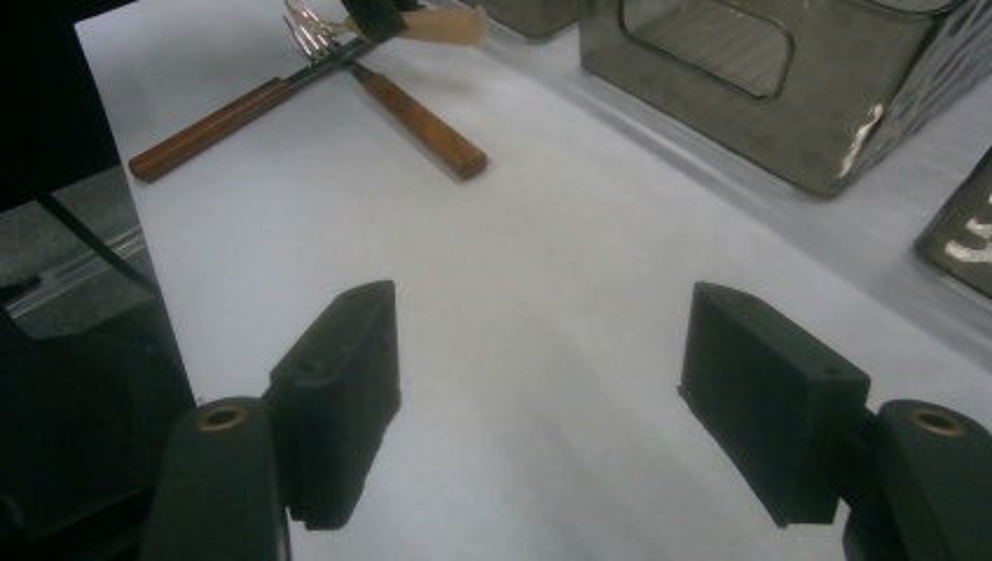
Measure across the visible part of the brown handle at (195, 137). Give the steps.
True size ≈ 9.7 cm
Opposite edges: (134, 175), (286, 83)
Apparent size = √((286 − 134)² + (175 − 83)²) = 178 px
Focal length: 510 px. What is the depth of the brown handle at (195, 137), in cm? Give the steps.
Distance from the camera = focal length × true size ÷ apparent size = 510 × 9.7 ÷ 178 = 27.8 cm
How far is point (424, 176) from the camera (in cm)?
24.8
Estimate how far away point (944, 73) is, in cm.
18.2
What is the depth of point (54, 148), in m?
1.149
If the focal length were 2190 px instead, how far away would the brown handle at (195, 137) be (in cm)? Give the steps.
Distance from the camera = focal length × true size ÷ apparent size = 2190 × 9.7 ÷ 178 = 119.3 cm
